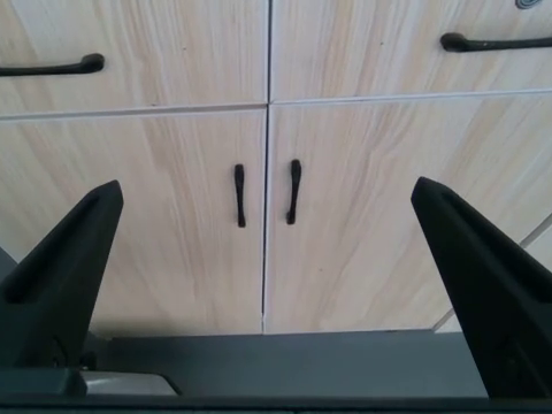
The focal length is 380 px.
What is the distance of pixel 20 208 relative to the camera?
556 mm

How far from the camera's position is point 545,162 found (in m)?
0.606

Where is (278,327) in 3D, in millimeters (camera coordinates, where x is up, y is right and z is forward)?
(-365, 5, 1143)

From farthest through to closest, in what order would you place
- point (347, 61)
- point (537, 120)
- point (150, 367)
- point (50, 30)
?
point (150, 367), point (537, 120), point (347, 61), point (50, 30)

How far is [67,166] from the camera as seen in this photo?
0.479 meters

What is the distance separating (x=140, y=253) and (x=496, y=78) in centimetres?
63.0

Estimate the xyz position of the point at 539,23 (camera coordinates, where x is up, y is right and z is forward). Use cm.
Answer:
(18.2, 26.0, 39.6)

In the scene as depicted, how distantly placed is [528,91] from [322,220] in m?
0.334

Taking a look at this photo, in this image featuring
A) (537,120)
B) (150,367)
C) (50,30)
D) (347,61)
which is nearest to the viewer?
(50,30)

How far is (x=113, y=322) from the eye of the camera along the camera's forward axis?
1.027 meters

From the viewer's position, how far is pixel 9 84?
36.3cm

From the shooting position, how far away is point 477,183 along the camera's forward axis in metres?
0.632

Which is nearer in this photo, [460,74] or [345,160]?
[460,74]

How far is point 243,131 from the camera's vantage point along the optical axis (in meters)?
0.462

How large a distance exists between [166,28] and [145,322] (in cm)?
92.7

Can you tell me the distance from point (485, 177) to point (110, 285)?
774 millimetres

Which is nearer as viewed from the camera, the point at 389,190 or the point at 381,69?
the point at 381,69

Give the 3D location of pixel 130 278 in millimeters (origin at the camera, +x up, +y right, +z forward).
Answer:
(-161, -324, 809)

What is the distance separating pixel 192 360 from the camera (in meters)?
1.031

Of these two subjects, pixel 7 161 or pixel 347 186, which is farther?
pixel 347 186

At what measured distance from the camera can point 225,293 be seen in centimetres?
93.2

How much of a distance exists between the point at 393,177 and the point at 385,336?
635 millimetres

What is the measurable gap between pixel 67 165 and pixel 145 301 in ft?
1.787
